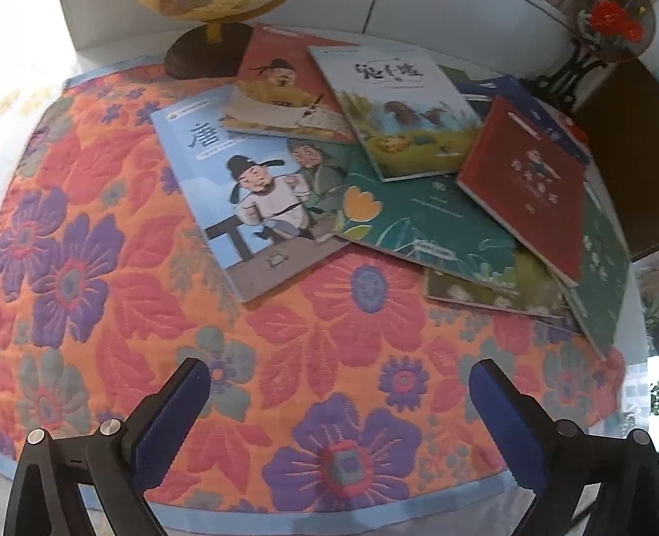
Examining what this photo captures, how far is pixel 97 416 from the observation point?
0.162 meters

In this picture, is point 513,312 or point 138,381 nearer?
point 138,381

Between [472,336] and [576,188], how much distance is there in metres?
0.269

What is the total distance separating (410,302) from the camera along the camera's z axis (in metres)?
0.238

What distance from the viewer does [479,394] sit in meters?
0.096

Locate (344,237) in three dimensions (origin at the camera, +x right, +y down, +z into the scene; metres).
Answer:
(0.011, -0.023, 0.233)

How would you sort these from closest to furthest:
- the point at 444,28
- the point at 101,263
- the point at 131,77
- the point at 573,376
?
the point at 101,263 < the point at 573,376 < the point at 131,77 < the point at 444,28

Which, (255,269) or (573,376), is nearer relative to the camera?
(255,269)

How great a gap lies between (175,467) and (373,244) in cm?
22.2

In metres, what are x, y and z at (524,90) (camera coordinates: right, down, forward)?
(0.365, -0.337, 0.430)

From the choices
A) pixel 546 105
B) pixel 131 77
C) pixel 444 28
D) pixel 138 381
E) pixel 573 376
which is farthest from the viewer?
pixel 546 105

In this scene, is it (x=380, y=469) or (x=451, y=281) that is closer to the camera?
(x=380, y=469)

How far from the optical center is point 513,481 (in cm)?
19.7

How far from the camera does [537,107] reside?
41.6 cm

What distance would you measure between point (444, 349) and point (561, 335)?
15.5 centimetres

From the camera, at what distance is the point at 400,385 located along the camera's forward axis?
21.4 cm

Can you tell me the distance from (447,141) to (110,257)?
12.91 inches

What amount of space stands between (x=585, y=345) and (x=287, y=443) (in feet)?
1.090

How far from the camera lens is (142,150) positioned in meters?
0.237

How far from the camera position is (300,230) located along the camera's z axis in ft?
0.766

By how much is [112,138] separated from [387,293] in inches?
11.93

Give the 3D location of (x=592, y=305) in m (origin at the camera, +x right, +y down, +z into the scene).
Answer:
(0.301, 0.042, 0.260)

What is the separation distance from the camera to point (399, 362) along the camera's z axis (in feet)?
0.722
